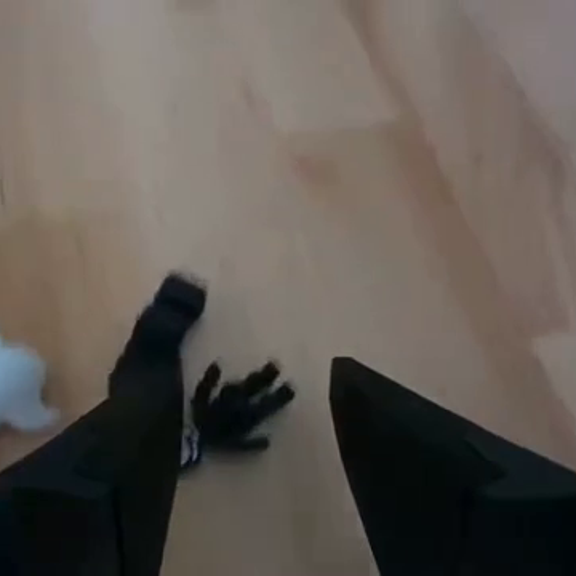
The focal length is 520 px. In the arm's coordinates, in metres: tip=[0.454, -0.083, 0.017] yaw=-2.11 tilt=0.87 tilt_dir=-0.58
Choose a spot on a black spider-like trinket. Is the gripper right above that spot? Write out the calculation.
Black spider-like trinket: pixel (240, 407)
Where the gripper would land: (259, 406)
Gap right in the picture ≈ -0.004 m
Gap up in the picture ≈ 0.000 m
Picture right, in the arm's axes = (cos(yaw), sin(yaw)) = (cos(-2.11), sin(-2.11)) = (-0.513, -0.858)
Picture up, in the arm's axes = (-sin(yaw), cos(yaw)) = (0.858, -0.513)
Move = gap right × picture right + gap up × picture up = -0.004 × (-0.513, -0.858) + 0.000 × (0.858, -0.513) = (0.002, 0.003) m
New position = tip + move = (0.454, -0.083) + (0.002, 0.003) = (0.456, -0.080) m
Distance to move = √(0.002² + 0.003²) = 0.004 m
Lined up (within 0.02 m)? 0.004 < 0.02, so yes
